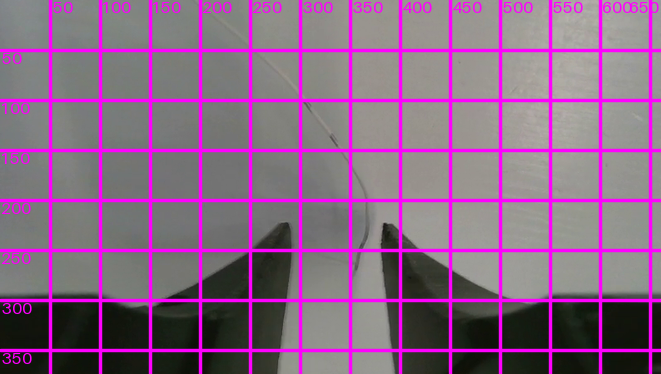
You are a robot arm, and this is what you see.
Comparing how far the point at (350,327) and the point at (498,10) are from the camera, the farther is the point at (350,327).
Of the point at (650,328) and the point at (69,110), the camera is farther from the point at (69,110).
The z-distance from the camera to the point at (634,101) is 0.125 m.
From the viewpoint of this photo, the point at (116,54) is 0.144 m away.
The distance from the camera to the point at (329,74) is 0.136 m.
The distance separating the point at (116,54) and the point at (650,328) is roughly 0.173 m.
